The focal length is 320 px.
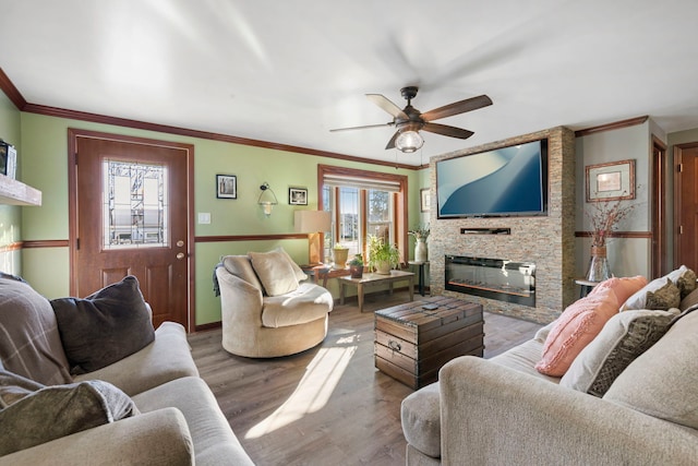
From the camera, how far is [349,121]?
3.32 metres

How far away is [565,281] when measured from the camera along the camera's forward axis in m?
3.65

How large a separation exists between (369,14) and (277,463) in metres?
2.35

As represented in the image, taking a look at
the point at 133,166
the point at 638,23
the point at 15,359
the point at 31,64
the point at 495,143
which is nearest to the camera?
the point at 15,359

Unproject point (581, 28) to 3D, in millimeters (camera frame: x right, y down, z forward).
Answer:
(1316, -1153, 1806)

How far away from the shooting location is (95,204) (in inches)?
122

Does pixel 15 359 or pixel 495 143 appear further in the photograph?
pixel 495 143

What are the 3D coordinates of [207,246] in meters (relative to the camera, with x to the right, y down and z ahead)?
(-1.63, 0.15, 3.68)

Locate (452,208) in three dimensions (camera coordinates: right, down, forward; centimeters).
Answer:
(151, -35, 469)

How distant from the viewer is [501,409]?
3.20 feet

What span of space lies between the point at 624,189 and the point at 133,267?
5262mm

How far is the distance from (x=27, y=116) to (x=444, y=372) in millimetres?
3892

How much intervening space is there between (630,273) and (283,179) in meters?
4.17

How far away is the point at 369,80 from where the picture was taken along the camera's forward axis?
2.40 m

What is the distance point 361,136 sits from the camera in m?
3.89

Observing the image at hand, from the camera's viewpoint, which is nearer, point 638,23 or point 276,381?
point 638,23

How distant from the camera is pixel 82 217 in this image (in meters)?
3.04

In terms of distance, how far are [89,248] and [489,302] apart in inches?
183

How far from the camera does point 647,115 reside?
3242mm

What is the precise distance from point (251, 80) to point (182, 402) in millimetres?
2134

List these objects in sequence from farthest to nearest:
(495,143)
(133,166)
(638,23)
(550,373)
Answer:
1. (495,143)
2. (133,166)
3. (638,23)
4. (550,373)

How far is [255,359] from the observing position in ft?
9.27
